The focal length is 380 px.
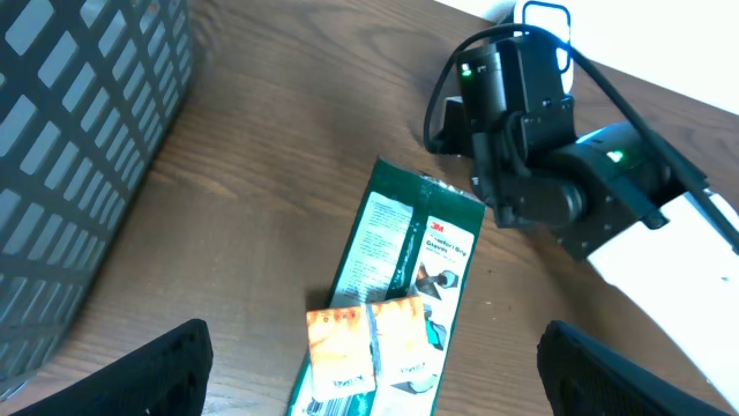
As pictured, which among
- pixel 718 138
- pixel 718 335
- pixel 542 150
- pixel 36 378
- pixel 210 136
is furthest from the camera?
pixel 718 138

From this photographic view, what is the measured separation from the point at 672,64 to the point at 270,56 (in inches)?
23.45

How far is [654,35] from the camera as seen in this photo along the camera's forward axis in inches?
20.75

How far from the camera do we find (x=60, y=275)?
0.856ft

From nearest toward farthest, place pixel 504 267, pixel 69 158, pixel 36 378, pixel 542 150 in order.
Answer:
pixel 69 158 < pixel 542 150 < pixel 36 378 < pixel 504 267

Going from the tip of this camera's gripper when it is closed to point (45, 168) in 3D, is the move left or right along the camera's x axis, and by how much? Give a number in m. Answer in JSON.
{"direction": "left", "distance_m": 0.176}

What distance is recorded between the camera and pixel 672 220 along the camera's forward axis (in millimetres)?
202

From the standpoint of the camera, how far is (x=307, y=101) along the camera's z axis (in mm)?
436

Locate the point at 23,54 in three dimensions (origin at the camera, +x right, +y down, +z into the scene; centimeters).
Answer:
(-14.9, -6.6, 15.9)

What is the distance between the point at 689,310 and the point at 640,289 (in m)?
0.024

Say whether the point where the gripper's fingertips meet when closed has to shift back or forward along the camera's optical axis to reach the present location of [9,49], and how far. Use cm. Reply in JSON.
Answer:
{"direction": "forward", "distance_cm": 5.6}

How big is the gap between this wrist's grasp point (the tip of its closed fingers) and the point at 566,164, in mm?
192

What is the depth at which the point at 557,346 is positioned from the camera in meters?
0.087

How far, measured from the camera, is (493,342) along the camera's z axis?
41.2 cm

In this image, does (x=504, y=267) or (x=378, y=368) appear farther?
(x=504, y=267)

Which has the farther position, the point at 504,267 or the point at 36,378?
the point at 504,267

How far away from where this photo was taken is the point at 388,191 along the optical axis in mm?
427

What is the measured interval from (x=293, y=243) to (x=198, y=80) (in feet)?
0.688

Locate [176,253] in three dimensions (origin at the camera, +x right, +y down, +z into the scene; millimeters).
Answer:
(-188, 42, 355)

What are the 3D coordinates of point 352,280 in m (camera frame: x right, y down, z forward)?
(-0.021, 0.072, 0.383)

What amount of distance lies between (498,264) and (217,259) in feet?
1.011

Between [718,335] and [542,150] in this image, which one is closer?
[718,335]

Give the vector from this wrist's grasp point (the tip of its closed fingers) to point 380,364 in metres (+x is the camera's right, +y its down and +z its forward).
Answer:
(0.008, 0.106, 0.242)

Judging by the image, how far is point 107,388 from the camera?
6.1 cm

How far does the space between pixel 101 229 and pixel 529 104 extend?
34.2 cm

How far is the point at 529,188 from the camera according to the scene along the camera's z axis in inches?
10.02

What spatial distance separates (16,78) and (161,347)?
163 mm
